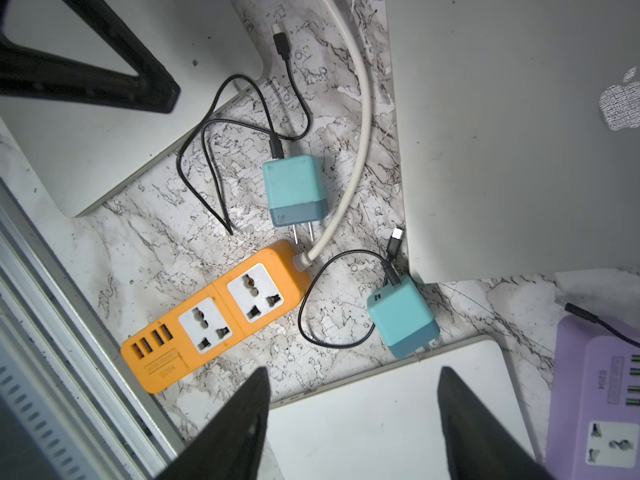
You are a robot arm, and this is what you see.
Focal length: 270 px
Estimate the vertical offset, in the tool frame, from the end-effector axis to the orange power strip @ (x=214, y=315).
Down 5.9 centimetres.
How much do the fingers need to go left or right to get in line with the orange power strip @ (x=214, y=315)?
Left 11.2 centimetres.
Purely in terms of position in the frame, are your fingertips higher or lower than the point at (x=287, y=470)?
Higher.
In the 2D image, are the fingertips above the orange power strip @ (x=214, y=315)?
No.
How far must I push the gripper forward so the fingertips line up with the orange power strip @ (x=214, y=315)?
9.7 centimetres.
